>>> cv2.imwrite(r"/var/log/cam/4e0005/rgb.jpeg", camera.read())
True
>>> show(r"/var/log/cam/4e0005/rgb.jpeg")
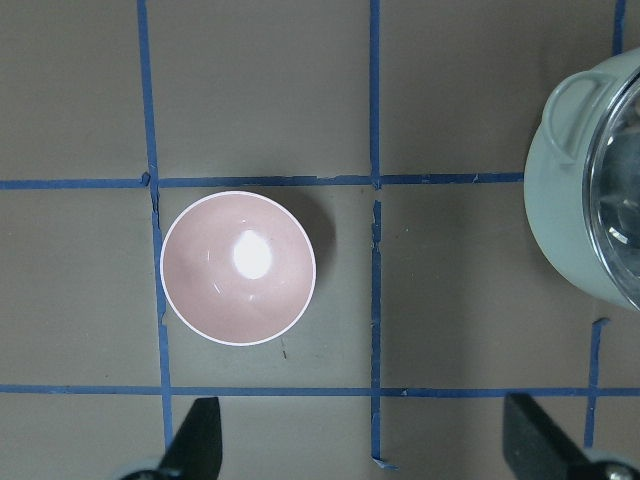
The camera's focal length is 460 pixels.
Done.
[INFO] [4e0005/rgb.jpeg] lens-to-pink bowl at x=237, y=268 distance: 50.0 centimetres
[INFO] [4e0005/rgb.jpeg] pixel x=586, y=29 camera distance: 46.0 centimetres
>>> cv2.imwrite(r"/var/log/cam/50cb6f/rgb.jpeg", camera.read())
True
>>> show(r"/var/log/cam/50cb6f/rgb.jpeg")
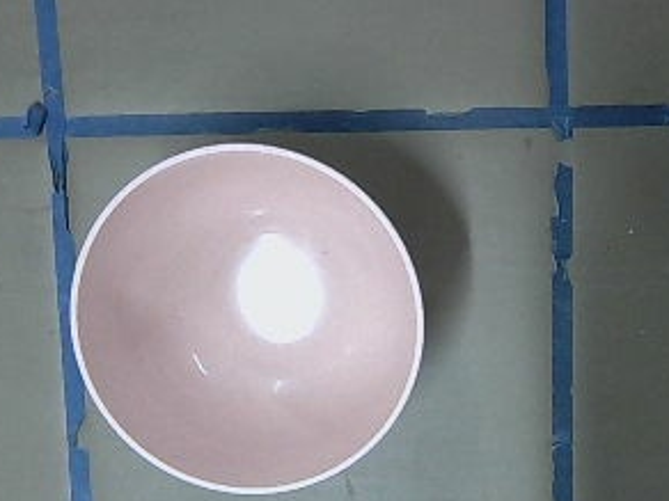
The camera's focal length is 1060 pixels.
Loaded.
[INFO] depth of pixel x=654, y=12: 47.2 centimetres
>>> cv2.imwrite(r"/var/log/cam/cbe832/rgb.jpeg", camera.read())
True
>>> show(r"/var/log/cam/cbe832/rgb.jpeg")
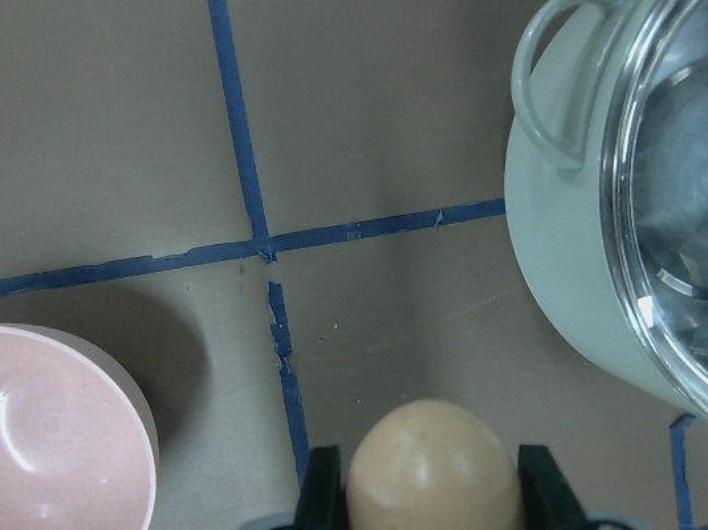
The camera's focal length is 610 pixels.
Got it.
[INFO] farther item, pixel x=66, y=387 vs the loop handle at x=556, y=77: pixel x=66, y=387
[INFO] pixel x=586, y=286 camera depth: 27.4 centimetres
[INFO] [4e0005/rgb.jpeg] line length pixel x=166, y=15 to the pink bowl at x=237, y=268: 27.1 centimetres
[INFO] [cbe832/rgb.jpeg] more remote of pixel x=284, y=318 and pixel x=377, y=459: pixel x=284, y=318
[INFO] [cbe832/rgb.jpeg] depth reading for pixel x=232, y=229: 35.2 centimetres
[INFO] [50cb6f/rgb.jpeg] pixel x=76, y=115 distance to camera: 51.8 centimetres
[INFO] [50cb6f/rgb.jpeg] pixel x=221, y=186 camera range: 47.6 centimetres
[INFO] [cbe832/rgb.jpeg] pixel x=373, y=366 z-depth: 36.9 centimetres
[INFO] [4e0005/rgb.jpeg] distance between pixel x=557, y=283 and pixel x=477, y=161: 15.8 centimetres
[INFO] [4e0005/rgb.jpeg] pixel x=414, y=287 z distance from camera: 50.4 centimetres
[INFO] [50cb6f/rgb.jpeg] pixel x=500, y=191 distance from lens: 49.3 centimetres
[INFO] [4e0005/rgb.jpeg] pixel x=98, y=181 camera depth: 50.0 centimetres
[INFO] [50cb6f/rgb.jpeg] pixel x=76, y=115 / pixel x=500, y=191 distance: 20.3 centimetres
